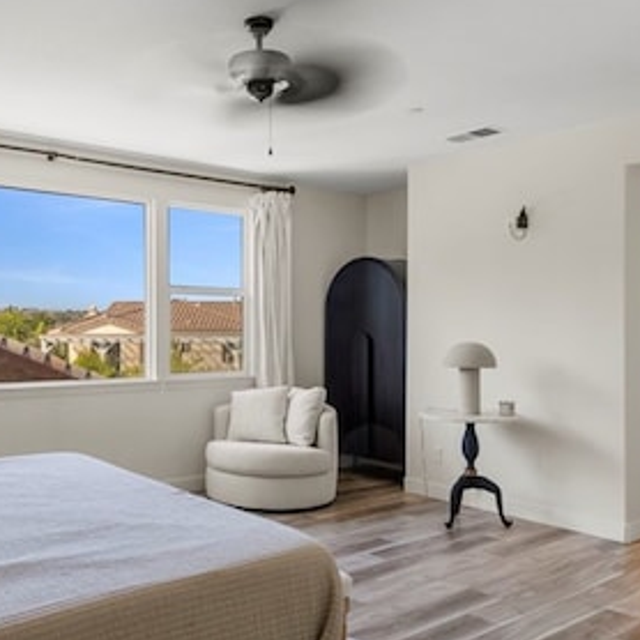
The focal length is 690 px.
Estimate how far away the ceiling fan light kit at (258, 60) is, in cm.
275.2
